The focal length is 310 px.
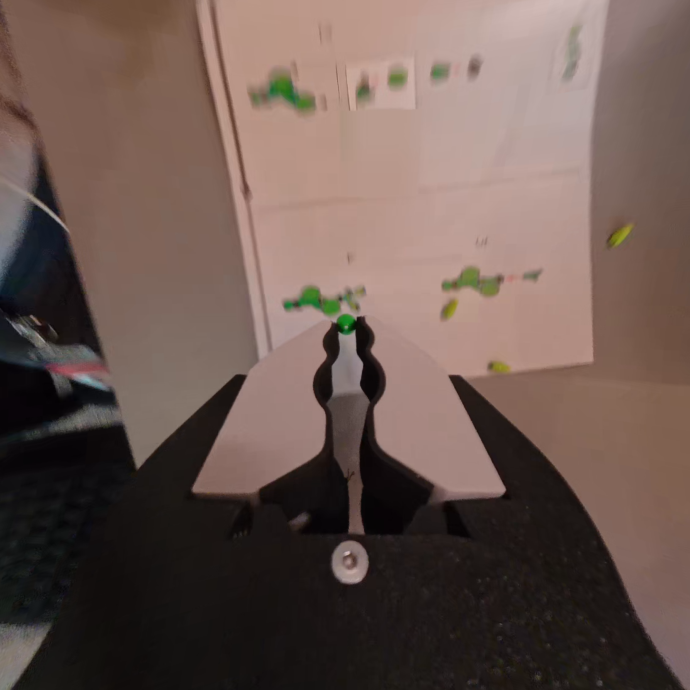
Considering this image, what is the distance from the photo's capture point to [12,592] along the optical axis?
0.230m

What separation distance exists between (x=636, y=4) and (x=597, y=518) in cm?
25.8

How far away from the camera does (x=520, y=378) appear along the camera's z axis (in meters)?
0.164

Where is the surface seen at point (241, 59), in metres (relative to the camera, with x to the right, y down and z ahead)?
(-0.048, -0.132, 0.147)

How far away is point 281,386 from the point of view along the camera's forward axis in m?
0.090

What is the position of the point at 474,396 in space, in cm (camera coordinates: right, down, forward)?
(3.6, 1.5, 8.6)

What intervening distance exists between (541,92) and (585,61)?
0.073 feet

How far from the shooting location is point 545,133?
14.8 centimetres

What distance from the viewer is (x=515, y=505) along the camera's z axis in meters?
0.060

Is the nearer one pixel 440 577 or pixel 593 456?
pixel 440 577

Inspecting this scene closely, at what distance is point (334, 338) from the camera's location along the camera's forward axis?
0.122 m

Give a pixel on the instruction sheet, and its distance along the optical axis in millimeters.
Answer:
[442,185], 153 millimeters

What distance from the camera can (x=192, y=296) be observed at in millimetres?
162

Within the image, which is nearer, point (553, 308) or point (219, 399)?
point (219, 399)

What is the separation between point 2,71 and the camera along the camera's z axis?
0.713 ft

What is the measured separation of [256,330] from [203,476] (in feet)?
0.343

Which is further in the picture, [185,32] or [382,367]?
[185,32]

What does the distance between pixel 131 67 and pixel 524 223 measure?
202 mm
